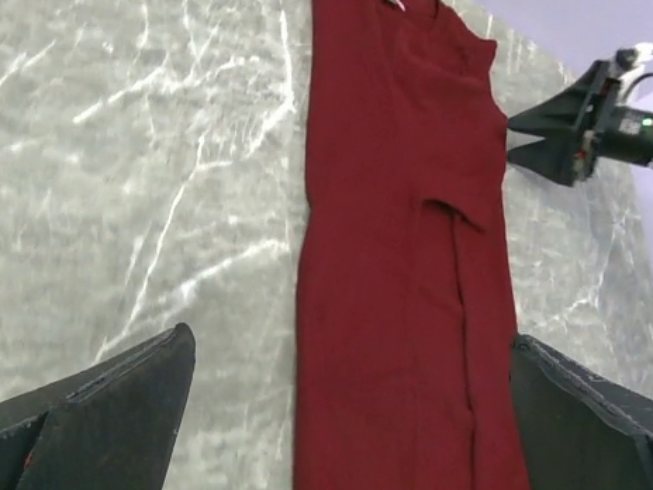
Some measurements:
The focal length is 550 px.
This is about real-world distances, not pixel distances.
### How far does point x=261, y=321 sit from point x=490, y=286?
26.4 cm

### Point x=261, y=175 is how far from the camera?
44.4 cm

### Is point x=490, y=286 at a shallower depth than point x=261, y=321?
No

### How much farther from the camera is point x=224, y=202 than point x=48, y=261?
8.0 cm

